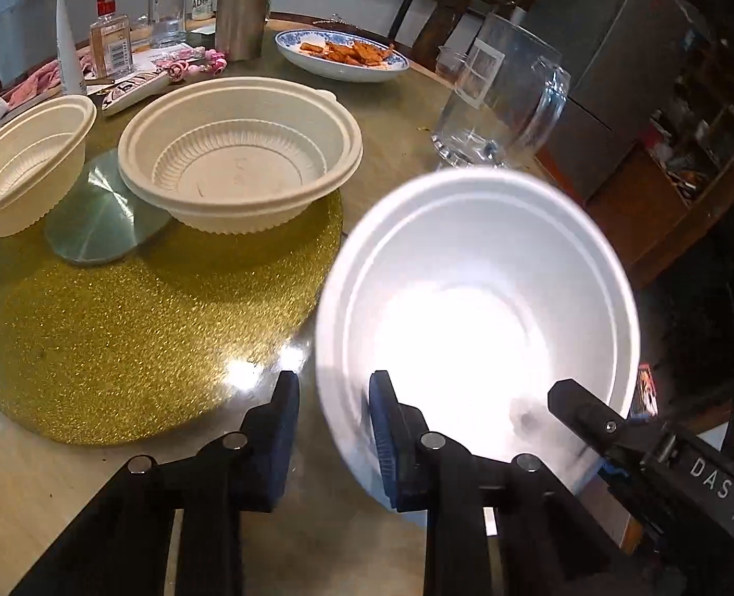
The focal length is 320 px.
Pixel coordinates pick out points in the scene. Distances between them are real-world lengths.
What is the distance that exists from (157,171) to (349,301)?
15.1cm

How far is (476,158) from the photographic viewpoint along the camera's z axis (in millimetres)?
265

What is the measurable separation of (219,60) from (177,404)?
14.42 inches

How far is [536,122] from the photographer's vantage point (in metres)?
0.190

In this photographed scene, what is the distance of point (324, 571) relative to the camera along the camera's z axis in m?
0.125

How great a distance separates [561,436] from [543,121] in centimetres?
20.7

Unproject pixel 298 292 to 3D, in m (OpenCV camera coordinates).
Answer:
(-0.038, -0.003, 0.177)

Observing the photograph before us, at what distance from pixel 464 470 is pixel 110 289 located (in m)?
0.190

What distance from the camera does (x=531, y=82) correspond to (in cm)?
17.4

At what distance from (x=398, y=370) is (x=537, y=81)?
0.728 feet

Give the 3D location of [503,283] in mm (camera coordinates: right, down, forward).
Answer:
(73, -7, 161)

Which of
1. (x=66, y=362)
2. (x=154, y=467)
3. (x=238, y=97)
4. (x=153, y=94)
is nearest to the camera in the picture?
(x=154, y=467)

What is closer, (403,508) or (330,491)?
(403,508)

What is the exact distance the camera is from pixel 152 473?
2.27 inches

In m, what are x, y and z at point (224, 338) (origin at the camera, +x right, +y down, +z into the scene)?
(-0.072, 0.021, 0.152)

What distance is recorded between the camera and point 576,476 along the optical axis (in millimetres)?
107

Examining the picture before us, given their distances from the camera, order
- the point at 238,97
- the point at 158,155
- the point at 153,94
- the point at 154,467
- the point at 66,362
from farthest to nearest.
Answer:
1. the point at 153,94
2. the point at 238,97
3. the point at 158,155
4. the point at 66,362
5. the point at 154,467

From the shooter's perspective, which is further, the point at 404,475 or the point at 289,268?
the point at 289,268

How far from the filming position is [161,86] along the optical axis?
22.5 cm

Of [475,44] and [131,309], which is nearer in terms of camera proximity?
[131,309]

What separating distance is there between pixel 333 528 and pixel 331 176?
0.182 m

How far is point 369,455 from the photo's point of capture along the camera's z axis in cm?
10.1

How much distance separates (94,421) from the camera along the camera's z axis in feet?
0.354
